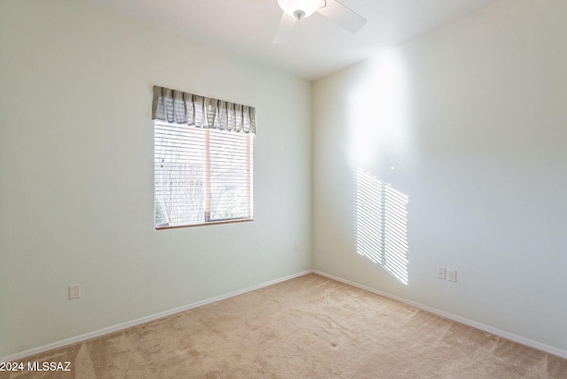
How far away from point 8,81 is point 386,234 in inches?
140

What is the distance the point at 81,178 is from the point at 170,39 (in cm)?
156

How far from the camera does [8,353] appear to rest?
2.02m

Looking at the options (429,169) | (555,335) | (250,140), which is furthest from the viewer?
(250,140)

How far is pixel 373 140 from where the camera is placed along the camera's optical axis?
3.30m

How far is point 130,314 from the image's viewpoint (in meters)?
2.54

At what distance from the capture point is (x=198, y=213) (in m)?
3.01

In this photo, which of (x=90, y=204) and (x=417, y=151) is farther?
(x=417, y=151)

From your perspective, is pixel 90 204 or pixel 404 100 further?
pixel 404 100

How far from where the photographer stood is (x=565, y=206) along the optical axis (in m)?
2.05

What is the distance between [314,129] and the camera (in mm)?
4060

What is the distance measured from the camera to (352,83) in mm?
3535

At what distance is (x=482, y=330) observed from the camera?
7.98ft

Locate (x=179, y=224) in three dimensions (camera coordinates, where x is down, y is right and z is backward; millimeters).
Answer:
(352, -1058, -2882)

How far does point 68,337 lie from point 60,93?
75.5 inches

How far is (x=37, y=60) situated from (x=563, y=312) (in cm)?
434

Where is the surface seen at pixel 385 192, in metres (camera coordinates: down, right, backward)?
(0.04, 1.15, -3.17)

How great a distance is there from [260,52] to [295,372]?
3082 millimetres

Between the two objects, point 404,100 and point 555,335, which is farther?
point 404,100

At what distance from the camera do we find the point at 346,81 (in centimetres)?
360

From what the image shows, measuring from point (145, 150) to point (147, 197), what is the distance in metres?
0.44

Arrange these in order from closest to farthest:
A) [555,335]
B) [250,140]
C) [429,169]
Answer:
[555,335], [429,169], [250,140]

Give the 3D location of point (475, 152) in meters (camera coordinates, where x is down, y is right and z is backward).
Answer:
(-0.33, 1.71, -2.49)
